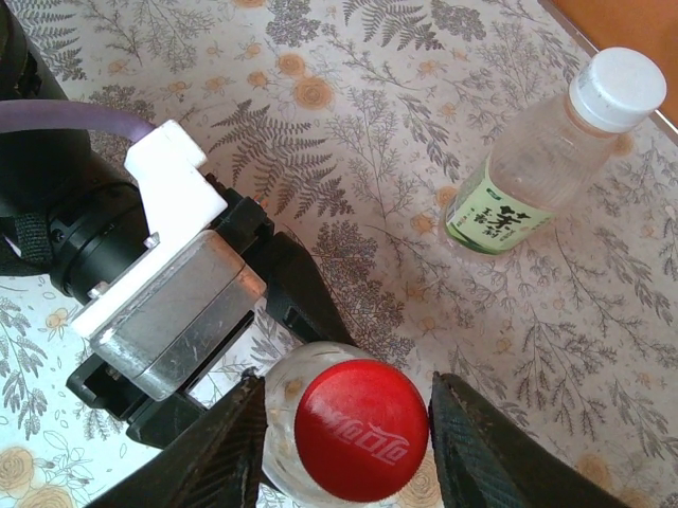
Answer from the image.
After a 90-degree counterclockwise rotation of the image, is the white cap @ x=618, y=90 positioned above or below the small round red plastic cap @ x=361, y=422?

above

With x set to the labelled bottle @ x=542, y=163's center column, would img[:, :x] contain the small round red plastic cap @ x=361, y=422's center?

yes

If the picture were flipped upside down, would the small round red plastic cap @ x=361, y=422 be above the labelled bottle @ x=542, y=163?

yes

